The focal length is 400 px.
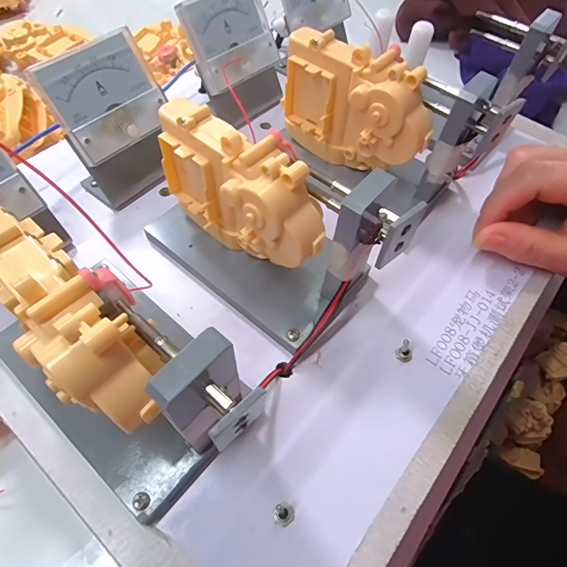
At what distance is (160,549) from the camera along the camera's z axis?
0.164m

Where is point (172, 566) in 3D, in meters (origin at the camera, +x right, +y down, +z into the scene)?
(-0.045, 0.114, 0.161)

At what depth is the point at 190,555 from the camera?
0.163 metres

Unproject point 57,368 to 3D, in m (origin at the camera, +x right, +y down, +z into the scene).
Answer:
(-0.070, 0.026, 0.125)

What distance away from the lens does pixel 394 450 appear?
188 mm

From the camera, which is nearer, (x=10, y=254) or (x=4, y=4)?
(x=10, y=254)

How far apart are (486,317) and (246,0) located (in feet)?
0.866

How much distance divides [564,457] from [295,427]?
34.02 inches

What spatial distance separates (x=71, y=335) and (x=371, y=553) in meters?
0.146

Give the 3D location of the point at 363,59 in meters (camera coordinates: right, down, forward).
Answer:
(0.044, -0.122, 0.219)

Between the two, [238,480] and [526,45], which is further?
[526,45]

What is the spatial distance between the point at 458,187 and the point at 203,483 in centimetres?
24.7

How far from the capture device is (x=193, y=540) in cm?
16.7

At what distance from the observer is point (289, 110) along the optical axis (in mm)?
270

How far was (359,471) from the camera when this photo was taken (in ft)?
0.600

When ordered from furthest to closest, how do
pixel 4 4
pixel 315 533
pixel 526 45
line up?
pixel 4 4, pixel 526 45, pixel 315 533

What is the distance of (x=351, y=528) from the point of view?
17.0 cm

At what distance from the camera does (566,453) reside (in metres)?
0.801

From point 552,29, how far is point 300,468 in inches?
11.91

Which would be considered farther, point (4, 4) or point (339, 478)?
point (4, 4)

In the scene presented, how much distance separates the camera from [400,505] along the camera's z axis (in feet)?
0.577

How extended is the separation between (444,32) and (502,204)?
378 mm

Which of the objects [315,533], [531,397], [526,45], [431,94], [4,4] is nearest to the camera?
[315,533]
